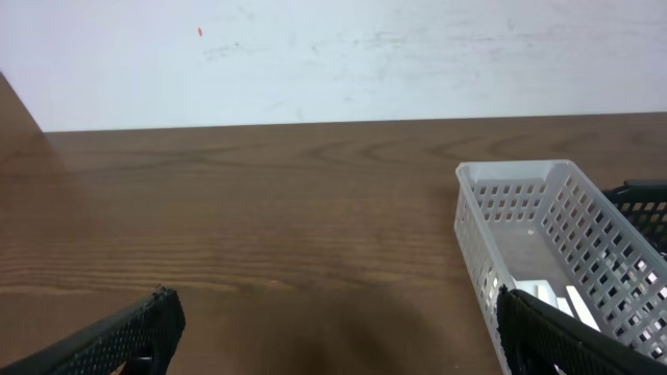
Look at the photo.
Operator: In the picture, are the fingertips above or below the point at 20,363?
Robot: above
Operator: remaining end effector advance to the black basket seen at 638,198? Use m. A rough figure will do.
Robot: about 0.23 metres
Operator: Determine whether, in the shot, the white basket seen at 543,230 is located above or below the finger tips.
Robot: above
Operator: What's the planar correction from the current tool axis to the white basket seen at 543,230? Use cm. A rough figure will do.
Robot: right by 25 centimetres, down by 15 centimetres
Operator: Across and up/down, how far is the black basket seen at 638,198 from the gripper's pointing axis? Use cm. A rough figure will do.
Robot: right by 30 centimetres, down by 8 centimetres
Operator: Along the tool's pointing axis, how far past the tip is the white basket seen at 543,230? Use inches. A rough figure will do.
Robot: about 11 inches
